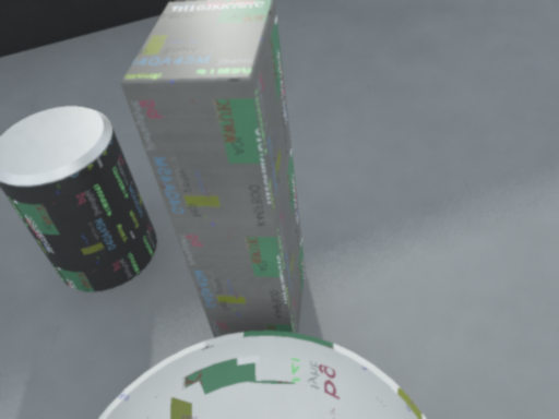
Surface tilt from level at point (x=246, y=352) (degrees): 67
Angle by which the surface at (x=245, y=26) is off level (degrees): 0
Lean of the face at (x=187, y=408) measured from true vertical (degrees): 47
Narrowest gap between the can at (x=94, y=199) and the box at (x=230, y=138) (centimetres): 6.2
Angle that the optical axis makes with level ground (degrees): 45
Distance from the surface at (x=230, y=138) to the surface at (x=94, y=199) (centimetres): 14.5
